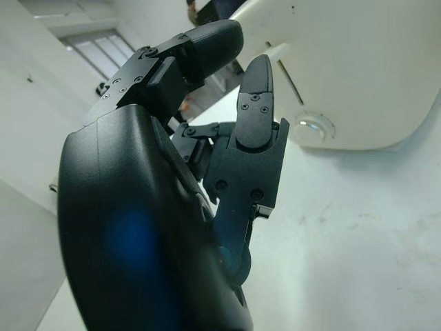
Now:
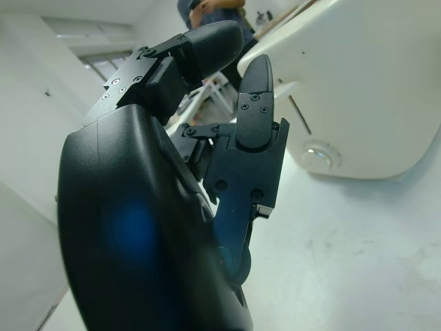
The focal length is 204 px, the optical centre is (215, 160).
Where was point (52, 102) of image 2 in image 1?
[35, 89]
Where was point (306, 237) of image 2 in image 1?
[299, 213]
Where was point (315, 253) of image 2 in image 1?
[308, 229]
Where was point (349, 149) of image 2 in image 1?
[344, 118]
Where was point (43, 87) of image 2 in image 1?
[26, 74]
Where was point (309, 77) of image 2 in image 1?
[299, 36]
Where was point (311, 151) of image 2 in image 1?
[304, 123]
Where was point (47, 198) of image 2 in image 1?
[42, 188]
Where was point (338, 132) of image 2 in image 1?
[332, 99]
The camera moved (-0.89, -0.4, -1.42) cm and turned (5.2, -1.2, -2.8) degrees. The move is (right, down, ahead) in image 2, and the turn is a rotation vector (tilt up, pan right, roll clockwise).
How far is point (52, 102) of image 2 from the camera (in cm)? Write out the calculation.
Same point in image 1: (35, 89)
Lens distortion: small
Corrected for the turn = (35, 89) rotated by (-5.2, 1.2, 2.8) degrees = (50, 102)
Disparity in x = 50 − 52 = -2 px, too small to triangulate
Estimated depth ≈ 193.2 cm
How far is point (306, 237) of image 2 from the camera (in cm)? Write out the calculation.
Same point in image 1: (299, 213)
Lens distortion: small
Corrected for the turn = (299, 213) rotated by (-5.2, 1.2, 2.8) degrees = (303, 238)
Disparity in x = 303 − 306 = -3 px, too small to triangulate
Estimated depth ≈ 20.6 cm
